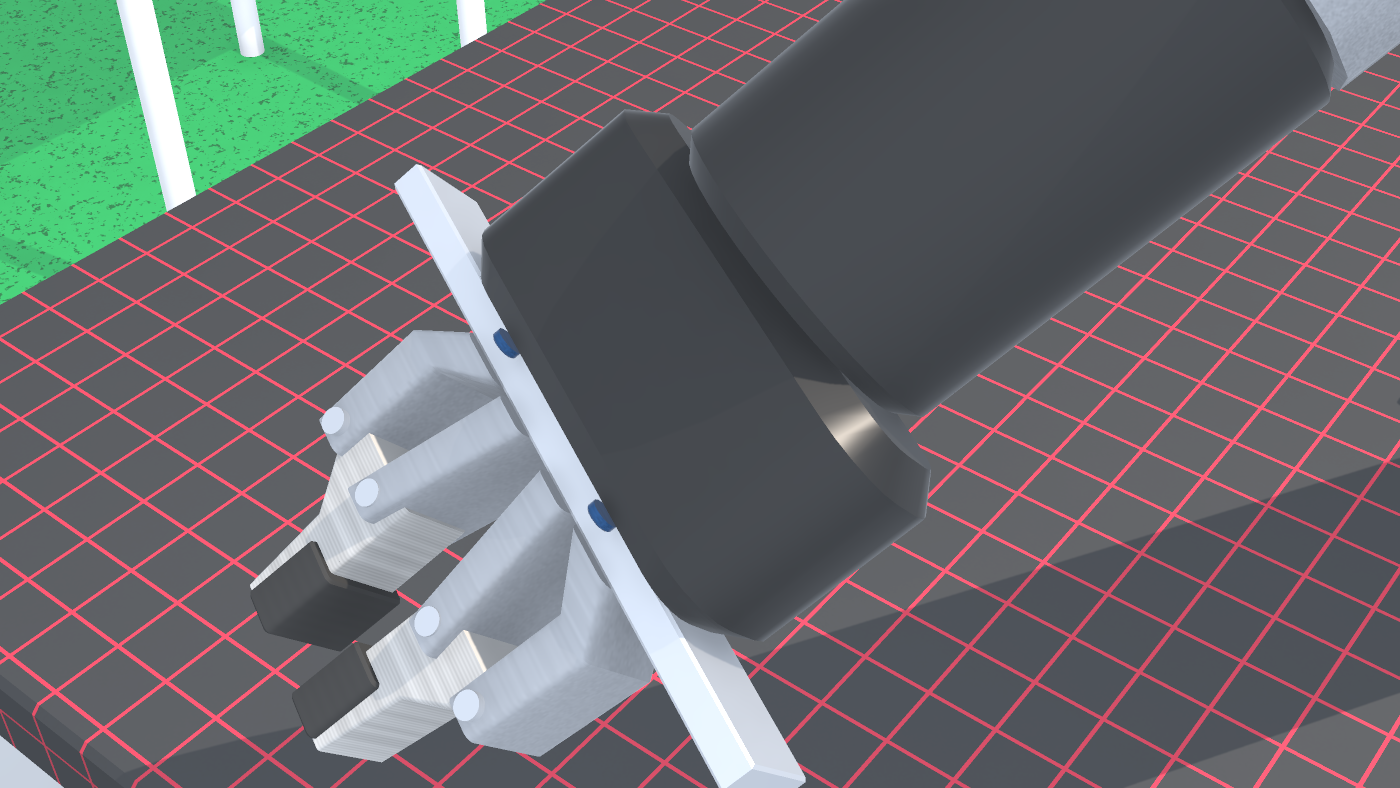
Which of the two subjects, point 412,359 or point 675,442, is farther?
point 412,359

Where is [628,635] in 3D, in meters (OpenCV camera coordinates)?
(-0.010, 0.035, 0.253)

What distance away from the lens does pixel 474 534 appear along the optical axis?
44.3 centimetres

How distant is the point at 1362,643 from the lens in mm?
414

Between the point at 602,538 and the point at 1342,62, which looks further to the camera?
the point at 602,538

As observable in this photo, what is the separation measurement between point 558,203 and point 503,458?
0.130ft

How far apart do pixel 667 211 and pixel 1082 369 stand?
26.5 centimetres

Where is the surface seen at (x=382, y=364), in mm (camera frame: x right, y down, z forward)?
(-51, -5, 278)

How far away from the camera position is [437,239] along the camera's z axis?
11.11 inches

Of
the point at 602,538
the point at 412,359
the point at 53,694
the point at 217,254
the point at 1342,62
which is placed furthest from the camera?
the point at 217,254

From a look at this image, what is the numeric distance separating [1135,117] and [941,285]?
3.3 cm

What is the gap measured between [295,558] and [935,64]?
12.7cm

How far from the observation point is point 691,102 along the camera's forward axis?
0.60 meters

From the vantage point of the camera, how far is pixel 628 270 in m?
0.25

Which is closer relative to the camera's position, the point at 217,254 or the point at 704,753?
the point at 704,753

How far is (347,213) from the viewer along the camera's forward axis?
55.4cm

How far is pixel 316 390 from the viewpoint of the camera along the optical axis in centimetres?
48.7

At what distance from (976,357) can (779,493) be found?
0.114 ft

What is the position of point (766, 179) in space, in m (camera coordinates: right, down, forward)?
(0.009, -0.029, 0.233)

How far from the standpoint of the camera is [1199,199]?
240 mm

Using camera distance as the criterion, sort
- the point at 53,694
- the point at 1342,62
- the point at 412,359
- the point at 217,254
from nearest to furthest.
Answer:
the point at 1342,62 → the point at 412,359 → the point at 53,694 → the point at 217,254

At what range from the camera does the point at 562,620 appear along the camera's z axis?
24.8 centimetres

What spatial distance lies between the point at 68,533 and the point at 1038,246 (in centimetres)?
30.1
